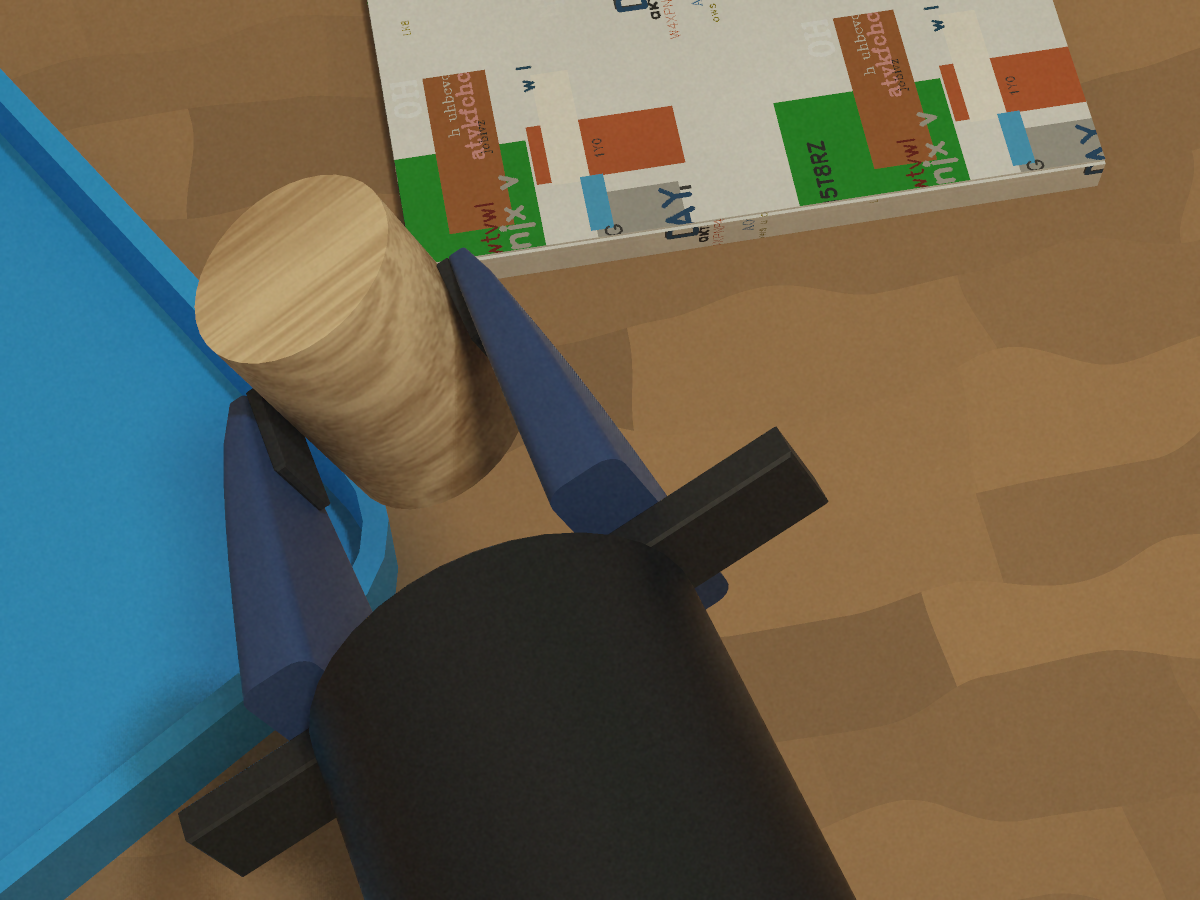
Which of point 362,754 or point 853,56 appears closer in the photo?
point 362,754

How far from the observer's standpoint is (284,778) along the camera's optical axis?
1.033ft

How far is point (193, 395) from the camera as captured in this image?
2.113 ft

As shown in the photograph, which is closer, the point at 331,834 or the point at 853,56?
the point at 331,834

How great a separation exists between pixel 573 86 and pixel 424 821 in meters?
0.43

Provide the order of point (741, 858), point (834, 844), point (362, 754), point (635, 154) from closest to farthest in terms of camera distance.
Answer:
point (741, 858), point (362, 754), point (834, 844), point (635, 154)

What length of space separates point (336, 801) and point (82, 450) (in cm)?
36.0

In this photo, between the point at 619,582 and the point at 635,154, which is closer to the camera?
the point at 619,582

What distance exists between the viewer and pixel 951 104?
67.7 cm

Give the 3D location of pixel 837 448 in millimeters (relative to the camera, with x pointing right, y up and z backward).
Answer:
(68, 0, -641)

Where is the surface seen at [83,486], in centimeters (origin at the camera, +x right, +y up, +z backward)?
(-14.6, -1.0, -63.1)

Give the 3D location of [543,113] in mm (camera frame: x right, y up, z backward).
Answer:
(-17, 102, -675)

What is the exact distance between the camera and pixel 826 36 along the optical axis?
2.256 feet

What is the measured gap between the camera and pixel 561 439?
1.009ft

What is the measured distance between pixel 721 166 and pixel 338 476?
152 millimetres

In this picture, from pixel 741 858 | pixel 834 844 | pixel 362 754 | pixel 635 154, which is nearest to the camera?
pixel 741 858

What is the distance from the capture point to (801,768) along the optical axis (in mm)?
599

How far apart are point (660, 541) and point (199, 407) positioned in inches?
14.09

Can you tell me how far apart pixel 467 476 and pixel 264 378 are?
0.04 m

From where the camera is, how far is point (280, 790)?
1.036ft

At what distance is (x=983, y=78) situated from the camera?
2.234 ft

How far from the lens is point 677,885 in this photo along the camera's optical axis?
25.8cm

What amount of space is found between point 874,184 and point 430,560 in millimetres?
174
